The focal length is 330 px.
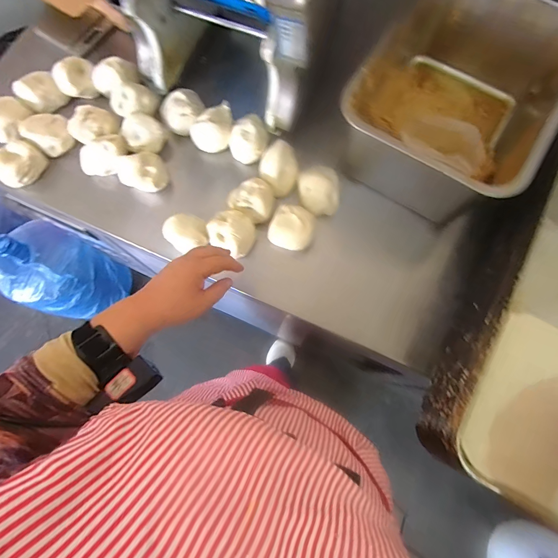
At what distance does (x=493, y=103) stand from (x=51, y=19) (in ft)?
2.991

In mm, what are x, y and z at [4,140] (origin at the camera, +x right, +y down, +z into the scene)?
(-497, -252, 602)

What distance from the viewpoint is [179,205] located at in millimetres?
821

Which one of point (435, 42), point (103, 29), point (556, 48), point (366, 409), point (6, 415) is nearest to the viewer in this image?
point (6, 415)

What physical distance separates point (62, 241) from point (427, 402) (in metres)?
1.067

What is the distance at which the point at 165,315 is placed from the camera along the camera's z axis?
371 mm

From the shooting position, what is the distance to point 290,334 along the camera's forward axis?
1264 mm

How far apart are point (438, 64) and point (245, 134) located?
0.400 metres

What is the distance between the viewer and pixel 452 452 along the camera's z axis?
14.34 inches

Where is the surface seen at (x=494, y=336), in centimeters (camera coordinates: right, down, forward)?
(25.0, 6.7, 38.5)

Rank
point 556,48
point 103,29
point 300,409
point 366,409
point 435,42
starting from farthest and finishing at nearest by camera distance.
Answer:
1. point 366,409
2. point 103,29
3. point 435,42
4. point 556,48
5. point 300,409

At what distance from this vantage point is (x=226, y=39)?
68.2 cm

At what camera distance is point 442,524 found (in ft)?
3.406

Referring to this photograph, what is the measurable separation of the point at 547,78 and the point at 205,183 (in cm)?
68.2

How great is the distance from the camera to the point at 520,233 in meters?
0.436

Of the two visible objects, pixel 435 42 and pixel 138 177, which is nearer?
pixel 138 177

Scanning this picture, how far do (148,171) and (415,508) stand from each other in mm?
1288

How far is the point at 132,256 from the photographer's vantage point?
895 millimetres

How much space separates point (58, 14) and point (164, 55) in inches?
13.75

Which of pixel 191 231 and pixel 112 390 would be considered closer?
pixel 112 390

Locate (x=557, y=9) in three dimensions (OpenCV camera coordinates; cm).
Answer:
(41.7, -40.3, 49.7)

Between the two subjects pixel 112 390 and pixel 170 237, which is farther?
pixel 170 237

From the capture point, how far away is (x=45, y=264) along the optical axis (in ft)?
3.217
